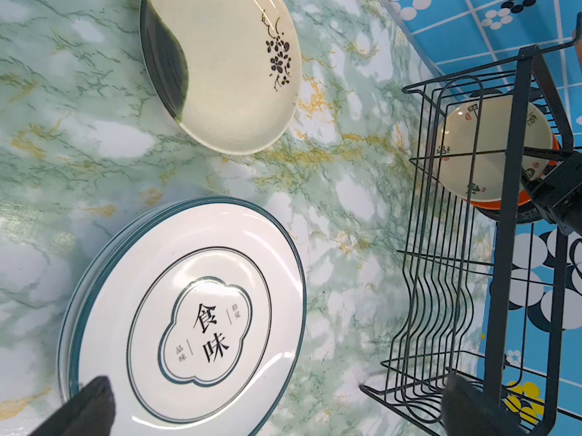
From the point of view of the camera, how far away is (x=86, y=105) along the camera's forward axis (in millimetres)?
206

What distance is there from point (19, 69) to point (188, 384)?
0.710 feet

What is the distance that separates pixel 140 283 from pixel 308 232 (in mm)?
196

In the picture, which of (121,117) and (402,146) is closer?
(121,117)

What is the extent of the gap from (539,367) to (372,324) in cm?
54.1

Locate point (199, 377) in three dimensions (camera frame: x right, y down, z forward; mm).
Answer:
(-67, 108, 246)

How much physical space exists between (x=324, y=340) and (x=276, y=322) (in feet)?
0.407

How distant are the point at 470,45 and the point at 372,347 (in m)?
0.464

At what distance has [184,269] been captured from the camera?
23.2cm

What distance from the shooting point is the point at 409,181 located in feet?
1.710

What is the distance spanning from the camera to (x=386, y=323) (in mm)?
496

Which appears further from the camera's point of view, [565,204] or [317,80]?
[565,204]

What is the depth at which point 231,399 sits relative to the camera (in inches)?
10.50

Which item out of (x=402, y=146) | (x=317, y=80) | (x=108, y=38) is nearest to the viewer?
(x=108, y=38)

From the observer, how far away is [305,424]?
383 millimetres

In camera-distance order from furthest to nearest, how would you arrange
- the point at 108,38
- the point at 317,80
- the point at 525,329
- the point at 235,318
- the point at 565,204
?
1. the point at 525,329
2. the point at 565,204
3. the point at 317,80
4. the point at 235,318
5. the point at 108,38

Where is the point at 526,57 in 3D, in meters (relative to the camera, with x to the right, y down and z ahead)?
(0.251, -0.162, 0.370)

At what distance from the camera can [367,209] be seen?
0.445m

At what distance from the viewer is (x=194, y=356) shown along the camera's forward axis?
24.2cm

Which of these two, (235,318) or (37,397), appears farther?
(235,318)

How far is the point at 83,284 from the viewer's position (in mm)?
193

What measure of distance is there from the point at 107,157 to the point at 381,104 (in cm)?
35.3

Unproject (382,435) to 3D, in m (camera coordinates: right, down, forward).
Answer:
(0.129, 0.291, 0.504)
